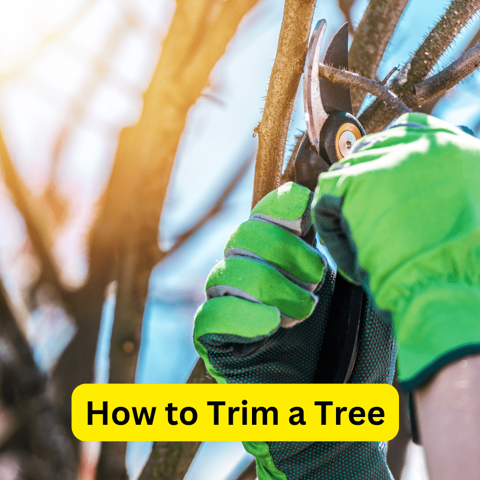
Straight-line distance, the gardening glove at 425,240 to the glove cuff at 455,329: 6cm.
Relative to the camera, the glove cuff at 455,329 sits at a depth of 31cm.
